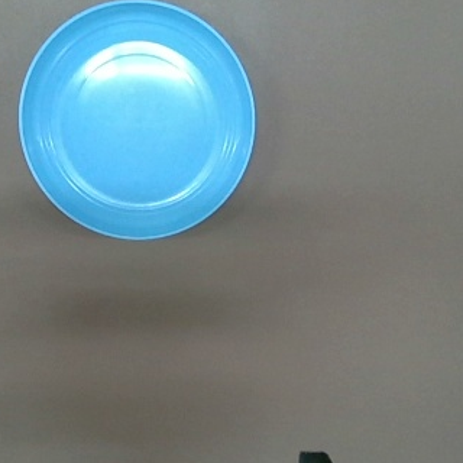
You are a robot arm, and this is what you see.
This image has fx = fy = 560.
> How far does the camera sit from the blue plate located at 139,119? Answer in a sentence.
The depth is 48.7 centimetres.
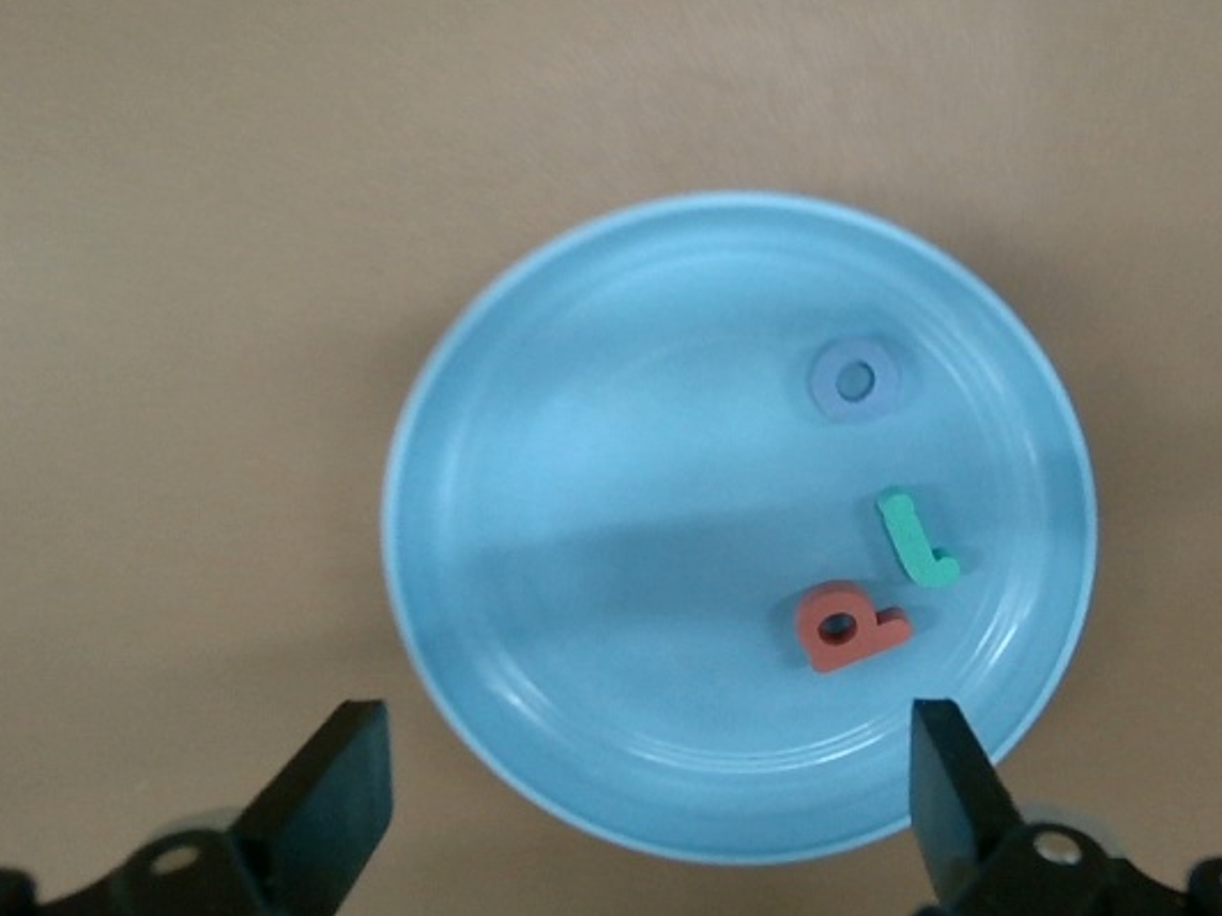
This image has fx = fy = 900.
> How far does the camera sit from the blue plate located at 652,440? Answer in a sentence.
The depth is 26.4 centimetres.
